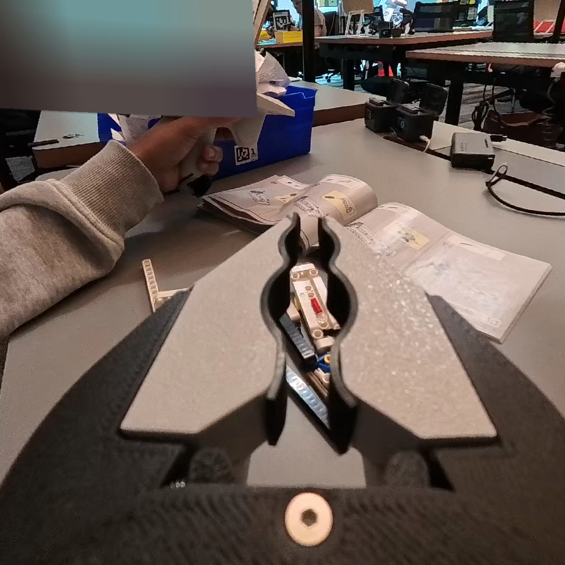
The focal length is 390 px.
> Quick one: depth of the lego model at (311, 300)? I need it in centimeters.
30.1 centimeters
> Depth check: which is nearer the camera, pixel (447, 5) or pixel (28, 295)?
pixel (28, 295)
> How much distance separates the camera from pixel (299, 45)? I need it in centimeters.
369.1 centimeters
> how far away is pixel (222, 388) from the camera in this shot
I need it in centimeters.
7.4 centimeters
